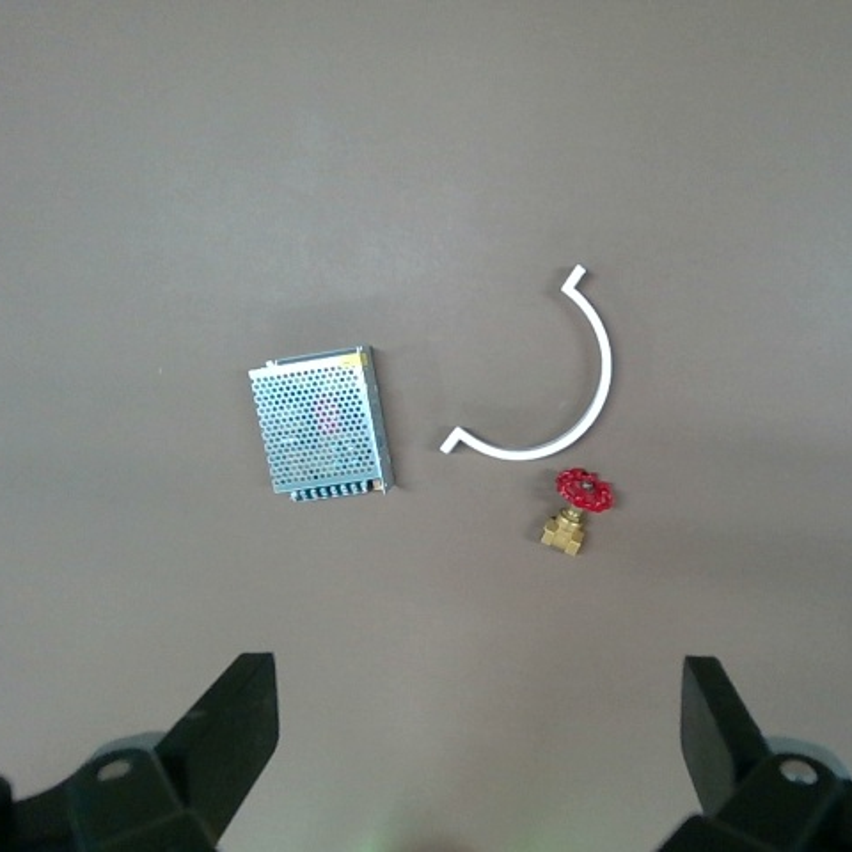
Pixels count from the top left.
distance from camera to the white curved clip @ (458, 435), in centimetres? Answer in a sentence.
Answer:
The estimated depth of the white curved clip @ (458, 435) from the camera is 59.9 centimetres.
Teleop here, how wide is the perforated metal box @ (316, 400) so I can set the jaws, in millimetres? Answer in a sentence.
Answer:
A gripper closing on the perforated metal box @ (316, 400) needs an opening of about 104 millimetres.
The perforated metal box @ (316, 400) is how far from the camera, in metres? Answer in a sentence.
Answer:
From where the picture was taken, the perforated metal box @ (316, 400) is about 0.590 metres away.
